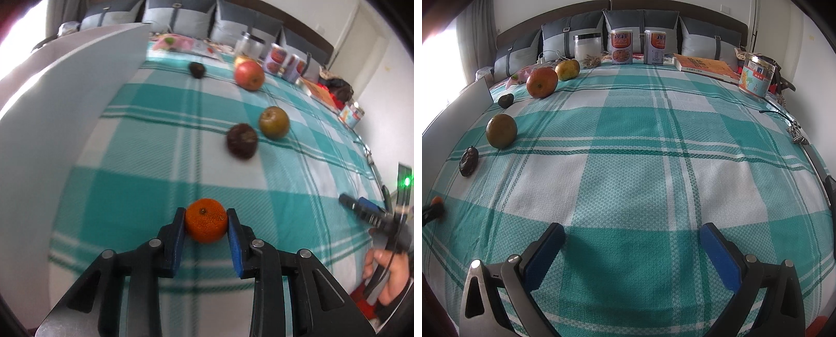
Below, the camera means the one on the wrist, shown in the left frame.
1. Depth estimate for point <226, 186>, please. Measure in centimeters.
The depth is 15.7 cm.
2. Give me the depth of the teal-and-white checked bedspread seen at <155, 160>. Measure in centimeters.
Around 15.3 cm.
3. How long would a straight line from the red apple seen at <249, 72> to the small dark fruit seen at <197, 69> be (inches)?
It comes to 4.1 in.
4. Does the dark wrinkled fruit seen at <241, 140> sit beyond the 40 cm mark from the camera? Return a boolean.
false
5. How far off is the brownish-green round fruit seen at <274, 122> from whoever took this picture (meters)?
Around 0.196 m.
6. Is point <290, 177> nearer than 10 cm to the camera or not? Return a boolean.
false
